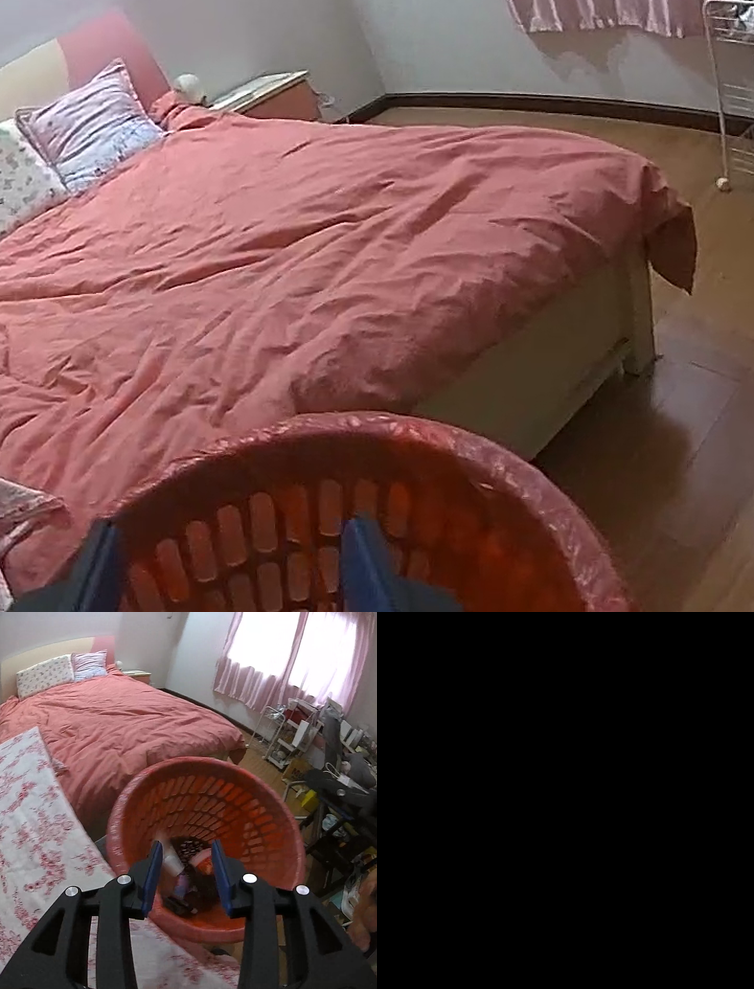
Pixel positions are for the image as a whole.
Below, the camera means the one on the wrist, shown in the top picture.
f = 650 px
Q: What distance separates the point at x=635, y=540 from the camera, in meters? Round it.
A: 0.96 meters.
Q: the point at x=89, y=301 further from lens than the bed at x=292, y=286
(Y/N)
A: Y.
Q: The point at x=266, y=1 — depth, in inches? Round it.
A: 106 inches.
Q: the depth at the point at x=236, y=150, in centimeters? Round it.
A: 175 centimeters.
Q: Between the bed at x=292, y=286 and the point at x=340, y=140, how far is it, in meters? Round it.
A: 0.67 meters.
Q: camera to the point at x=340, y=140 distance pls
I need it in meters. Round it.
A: 1.50 meters.
